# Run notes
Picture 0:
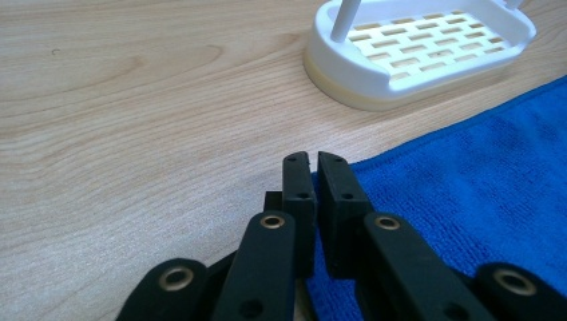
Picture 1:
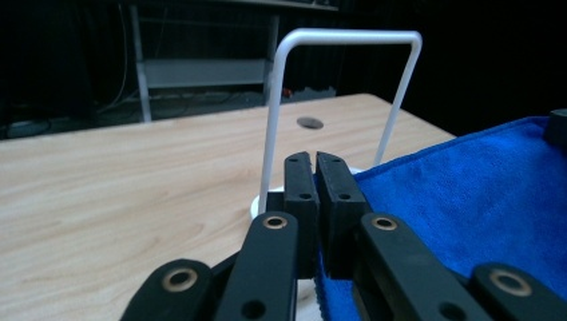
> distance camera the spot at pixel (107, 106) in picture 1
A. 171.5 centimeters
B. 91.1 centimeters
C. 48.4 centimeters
A.
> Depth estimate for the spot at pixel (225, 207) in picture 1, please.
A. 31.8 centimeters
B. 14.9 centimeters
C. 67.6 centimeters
A.
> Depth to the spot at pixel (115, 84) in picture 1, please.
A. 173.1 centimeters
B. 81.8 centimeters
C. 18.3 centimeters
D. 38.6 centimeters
A.
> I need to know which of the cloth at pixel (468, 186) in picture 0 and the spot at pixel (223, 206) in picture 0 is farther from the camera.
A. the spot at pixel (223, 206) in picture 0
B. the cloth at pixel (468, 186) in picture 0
B.
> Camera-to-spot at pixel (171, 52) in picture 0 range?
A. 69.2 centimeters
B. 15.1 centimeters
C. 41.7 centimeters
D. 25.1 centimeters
B.
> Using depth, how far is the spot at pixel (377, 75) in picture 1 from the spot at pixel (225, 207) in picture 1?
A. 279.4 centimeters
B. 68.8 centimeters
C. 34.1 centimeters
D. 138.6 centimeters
D.
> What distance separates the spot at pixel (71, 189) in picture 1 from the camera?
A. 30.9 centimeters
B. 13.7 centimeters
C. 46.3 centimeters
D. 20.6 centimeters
A.
